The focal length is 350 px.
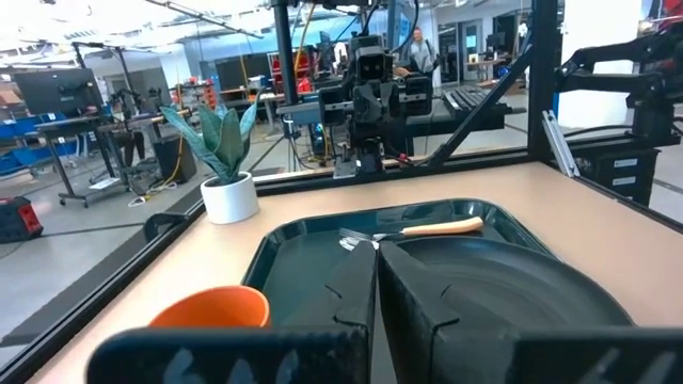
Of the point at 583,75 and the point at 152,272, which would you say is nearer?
the point at 152,272

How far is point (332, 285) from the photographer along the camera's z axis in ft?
0.24

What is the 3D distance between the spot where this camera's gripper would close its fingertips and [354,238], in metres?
0.40

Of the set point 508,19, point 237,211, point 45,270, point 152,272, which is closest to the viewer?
point 152,272

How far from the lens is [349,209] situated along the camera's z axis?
629 millimetres

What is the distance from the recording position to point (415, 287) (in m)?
0.07

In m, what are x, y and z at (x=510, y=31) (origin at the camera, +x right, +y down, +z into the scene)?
(1.954, -1.930, 4.032)

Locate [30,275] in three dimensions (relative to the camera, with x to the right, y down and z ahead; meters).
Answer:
(-2.276, 0.583, 2.478)

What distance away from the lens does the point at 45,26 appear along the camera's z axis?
4.17 meters

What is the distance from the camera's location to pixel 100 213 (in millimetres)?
3538

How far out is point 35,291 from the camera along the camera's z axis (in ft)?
7.37

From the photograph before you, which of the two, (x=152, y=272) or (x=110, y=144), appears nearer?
(x=152, y=272)

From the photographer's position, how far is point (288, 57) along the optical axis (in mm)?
1165

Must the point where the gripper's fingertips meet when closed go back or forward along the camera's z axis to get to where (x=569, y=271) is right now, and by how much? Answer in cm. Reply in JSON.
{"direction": "forward", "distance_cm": 20.9}

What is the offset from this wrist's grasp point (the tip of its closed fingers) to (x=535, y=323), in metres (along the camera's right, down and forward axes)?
(0.155, 0.093, 0.188)

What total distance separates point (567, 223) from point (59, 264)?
327.1 cm

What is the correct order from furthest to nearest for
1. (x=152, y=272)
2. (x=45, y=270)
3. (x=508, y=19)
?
(x=508, y=19) → (x=45, y=270) → (x=152, y=272)

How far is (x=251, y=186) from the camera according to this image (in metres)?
0.67

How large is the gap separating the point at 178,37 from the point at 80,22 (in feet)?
3.65

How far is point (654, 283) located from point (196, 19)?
526.8cm

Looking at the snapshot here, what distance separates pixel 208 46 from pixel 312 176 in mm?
4695

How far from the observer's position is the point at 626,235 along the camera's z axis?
42.1cm

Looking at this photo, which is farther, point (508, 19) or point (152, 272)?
point (508, 19)

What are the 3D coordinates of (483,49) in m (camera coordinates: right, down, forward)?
(1.721, -1.801, 4.242)

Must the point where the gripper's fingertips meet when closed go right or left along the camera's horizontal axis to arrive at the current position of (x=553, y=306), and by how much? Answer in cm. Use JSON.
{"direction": "right", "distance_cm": 17.8}

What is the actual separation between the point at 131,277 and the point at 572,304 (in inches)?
21.54

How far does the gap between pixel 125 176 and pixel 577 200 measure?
4694 mm
